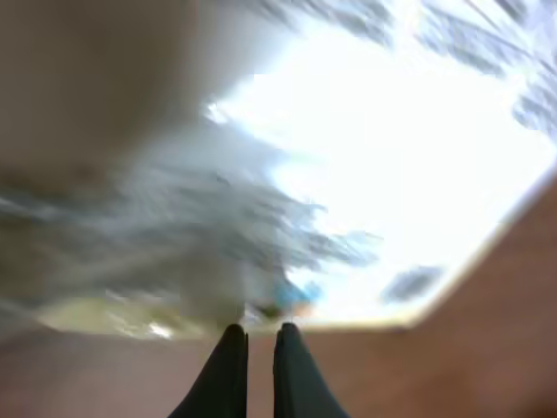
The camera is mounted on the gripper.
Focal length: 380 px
range to the surface at (171, 100): 8.6 cm
depth to the surface at (80, 30): 7.4 cm
camera-to-surface at (542, 359) distance: 29.9 cm
the surface at (207, 23) camera range: 8.3 cm
depth of the surface at (71, 79): 7.8 cm
